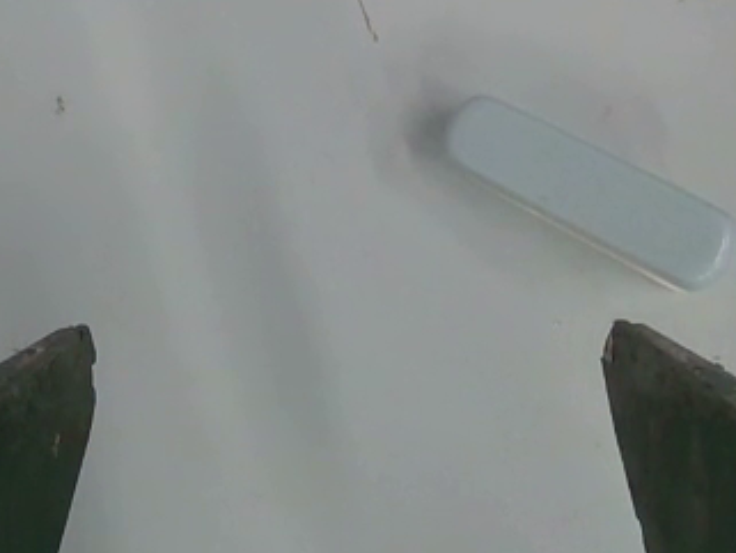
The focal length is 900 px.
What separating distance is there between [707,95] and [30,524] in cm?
28.5

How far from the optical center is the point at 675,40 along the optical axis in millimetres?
328

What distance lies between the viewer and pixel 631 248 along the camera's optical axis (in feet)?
0.96

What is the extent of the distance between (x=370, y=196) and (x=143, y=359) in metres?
0.11

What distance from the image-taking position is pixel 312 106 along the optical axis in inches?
13.88

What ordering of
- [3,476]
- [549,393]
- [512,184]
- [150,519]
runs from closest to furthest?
[3,476], [512,184], [549,393], [150,519]

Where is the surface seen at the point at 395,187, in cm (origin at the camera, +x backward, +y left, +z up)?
(-34.7, -1.1, 3.5)

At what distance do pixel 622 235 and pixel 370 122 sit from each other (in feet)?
0.36

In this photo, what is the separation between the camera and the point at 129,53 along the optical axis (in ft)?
1.20

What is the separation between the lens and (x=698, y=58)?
1.070 feet

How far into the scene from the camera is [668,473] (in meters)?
0.12

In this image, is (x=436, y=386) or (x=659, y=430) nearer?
(x=659, y=430)

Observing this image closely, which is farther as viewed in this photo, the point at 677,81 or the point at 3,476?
the point at 677,81

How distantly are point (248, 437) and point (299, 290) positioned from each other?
61 mm

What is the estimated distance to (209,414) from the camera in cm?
36.1

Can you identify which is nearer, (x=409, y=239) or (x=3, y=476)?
(x=3, y=476)

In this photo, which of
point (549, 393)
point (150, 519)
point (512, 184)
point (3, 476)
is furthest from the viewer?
point (150, 519)

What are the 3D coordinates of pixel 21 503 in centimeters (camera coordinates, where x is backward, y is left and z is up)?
(-11.7, 4.5, -2.9)

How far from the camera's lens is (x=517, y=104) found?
33.8 centimetres

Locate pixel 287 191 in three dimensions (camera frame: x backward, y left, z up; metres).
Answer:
(-0.355, 0.032, 0.034)

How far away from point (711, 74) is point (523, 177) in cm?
8.6

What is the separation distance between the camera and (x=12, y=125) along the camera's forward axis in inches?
14.78

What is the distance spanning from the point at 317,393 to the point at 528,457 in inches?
3.28
